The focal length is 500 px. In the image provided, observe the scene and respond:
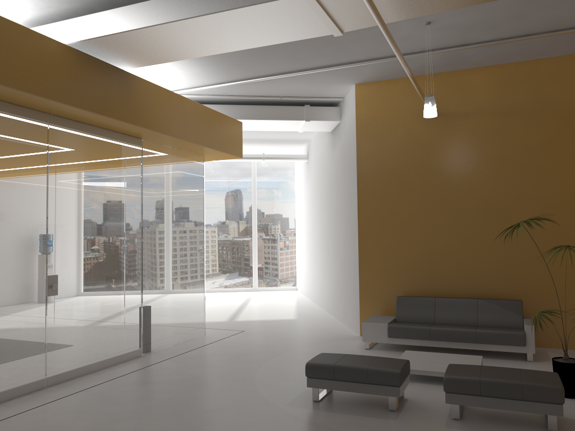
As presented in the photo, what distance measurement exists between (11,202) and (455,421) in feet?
17.0

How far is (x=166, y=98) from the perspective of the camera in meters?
7.41

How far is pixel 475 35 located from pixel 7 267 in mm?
6602

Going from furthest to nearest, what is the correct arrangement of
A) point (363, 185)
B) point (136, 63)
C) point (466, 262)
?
point (363, 185) → point (466, 262) → point (136, 63)

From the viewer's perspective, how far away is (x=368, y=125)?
8.87 meters

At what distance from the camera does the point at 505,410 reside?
16.1ft

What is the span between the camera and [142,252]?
7.56 meters

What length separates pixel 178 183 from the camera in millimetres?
8456

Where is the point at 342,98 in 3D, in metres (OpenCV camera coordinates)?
(1.08, -2.31, 9.84)

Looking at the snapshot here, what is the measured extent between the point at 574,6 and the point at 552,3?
0.33 meters

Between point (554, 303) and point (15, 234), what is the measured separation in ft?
24.6

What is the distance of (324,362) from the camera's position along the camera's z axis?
5.27m

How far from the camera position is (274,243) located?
55.1 feet

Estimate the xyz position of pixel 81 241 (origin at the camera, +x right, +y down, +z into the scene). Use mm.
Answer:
(-2678, 332, 6480)

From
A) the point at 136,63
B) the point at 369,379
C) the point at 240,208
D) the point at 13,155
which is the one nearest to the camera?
the point at 369,379

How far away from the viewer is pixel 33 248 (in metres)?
5.81

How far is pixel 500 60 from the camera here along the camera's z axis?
7.87 metres

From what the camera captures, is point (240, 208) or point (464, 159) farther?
point (240, 208)

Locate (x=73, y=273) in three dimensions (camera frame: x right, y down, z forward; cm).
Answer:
(-272, 73, 634)

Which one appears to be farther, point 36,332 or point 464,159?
point 464,159

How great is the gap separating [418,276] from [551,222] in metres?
2.21

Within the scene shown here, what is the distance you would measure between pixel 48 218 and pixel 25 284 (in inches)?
32.6

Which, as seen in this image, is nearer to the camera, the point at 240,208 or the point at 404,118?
the point at 404,118
